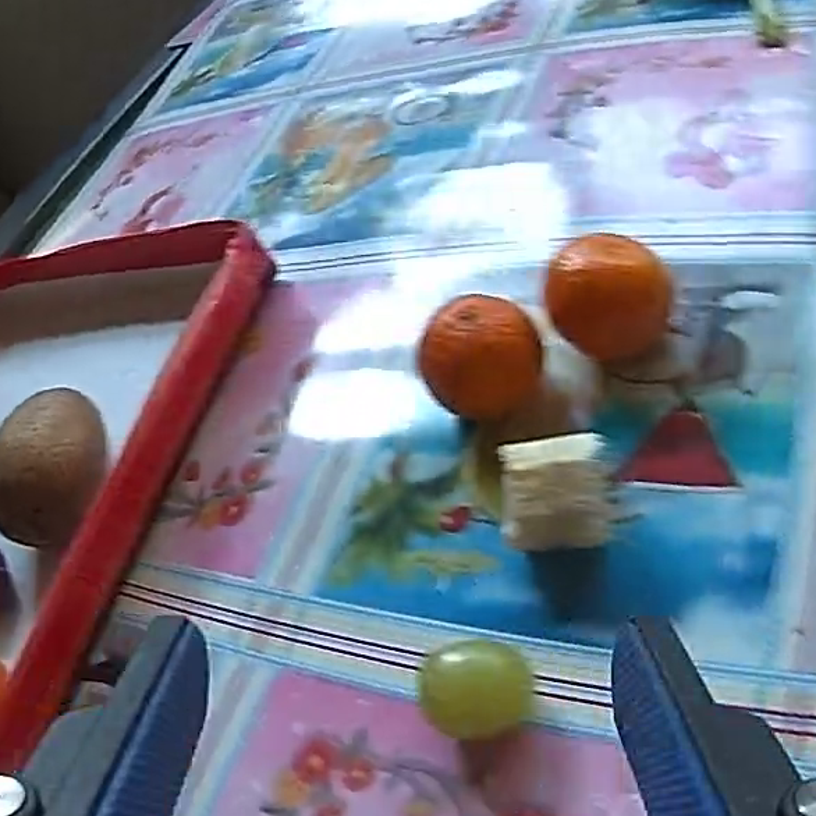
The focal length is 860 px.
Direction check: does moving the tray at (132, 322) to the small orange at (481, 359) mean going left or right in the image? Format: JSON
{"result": "right"}
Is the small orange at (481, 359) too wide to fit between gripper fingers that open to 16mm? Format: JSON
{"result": true}
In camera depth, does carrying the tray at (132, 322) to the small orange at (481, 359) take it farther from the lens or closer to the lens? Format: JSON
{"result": "closer"}
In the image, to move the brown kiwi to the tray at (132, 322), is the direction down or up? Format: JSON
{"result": "up"}
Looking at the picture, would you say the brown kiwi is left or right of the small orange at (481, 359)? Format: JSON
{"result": "left"}
